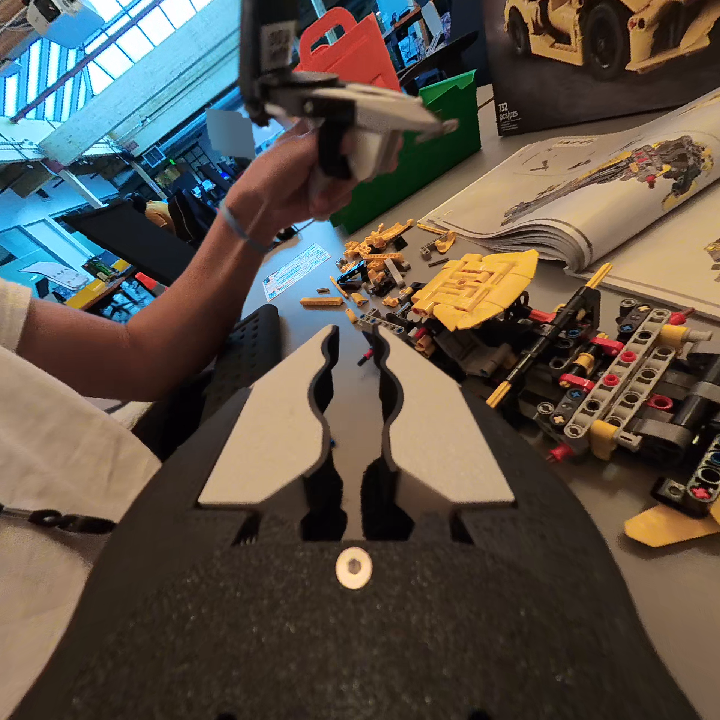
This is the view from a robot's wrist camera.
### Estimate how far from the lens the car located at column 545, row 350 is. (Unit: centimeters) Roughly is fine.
16

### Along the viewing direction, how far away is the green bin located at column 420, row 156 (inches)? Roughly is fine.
19

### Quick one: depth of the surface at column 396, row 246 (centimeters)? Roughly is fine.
41

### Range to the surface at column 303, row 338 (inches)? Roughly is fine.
15

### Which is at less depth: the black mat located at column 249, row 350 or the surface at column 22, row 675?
surface at column 22, row 675

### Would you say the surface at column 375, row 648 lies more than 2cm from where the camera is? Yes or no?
Yes.

